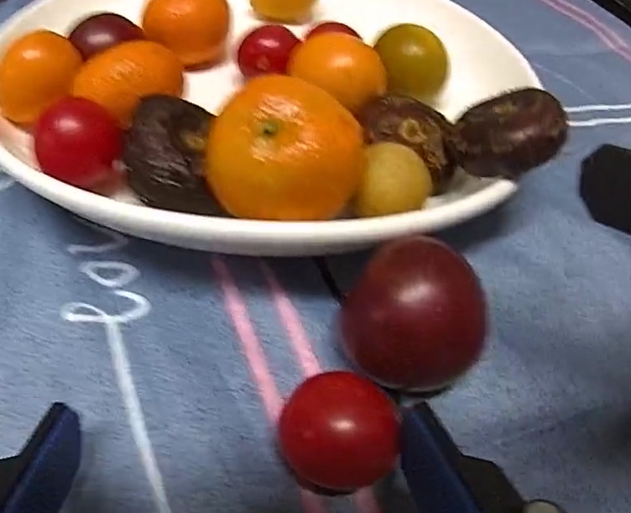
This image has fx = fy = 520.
ok so the surface at (320, 285) and the surface at (13, 35), which one is further away from the camera in this shot
=> The surface at (13, 35).
ok so the surface at (522, 436) and the surface at (601, 324), which one is further away from the camera in this shot
=> The surface at (601, 324).
ok so the surface at (163, 49) and the surface at (178, 174), which one is further away from the camera in this shot
=> The surface at (163, 49).
What is the distance between the surface at (522, 436) and the surface at (13, 35), measured point to point (inches)?
=> Approx. 10.6 inches.
Is the surface at (375, 129) out past 4 inches from the camera? Reply YES or NO.
=> YES.
